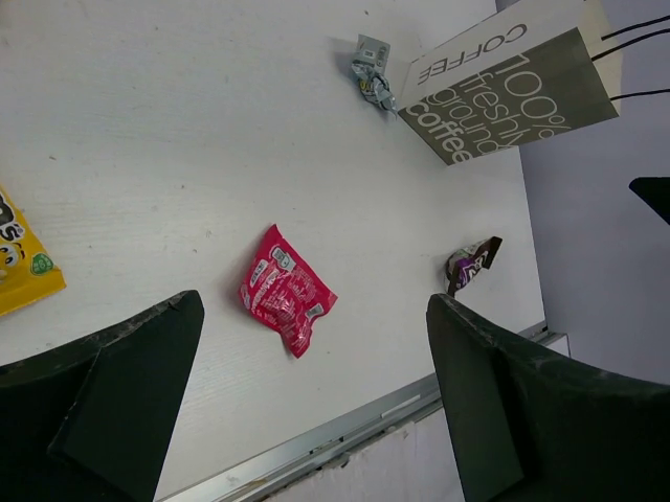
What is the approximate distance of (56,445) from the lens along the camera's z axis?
7.2 cm

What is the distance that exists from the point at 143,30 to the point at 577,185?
75.9cm

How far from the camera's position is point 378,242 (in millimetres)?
501

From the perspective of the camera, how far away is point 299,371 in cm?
40.8

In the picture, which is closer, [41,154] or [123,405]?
[123,405]

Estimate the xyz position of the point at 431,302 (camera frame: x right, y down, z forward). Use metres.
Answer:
(0.037, 0.017, 0.145)

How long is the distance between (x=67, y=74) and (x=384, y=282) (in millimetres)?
370

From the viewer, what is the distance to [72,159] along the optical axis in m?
0.300

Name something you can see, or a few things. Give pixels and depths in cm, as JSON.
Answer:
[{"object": "pink-red packet", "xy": [286, 292], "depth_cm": 39.0}]

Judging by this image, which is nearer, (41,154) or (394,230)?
(41,154)

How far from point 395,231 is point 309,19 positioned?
26.8 centimetres

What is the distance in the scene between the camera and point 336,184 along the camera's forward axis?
0.466 m

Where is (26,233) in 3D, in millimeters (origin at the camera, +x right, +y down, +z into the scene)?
(-193, -14, 262)

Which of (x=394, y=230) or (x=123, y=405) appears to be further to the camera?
(x=394, y=230)

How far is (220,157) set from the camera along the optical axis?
1.235 feet

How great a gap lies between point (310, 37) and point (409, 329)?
1.210 ft

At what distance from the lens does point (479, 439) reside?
0.097 meters

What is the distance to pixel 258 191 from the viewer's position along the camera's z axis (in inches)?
15.71
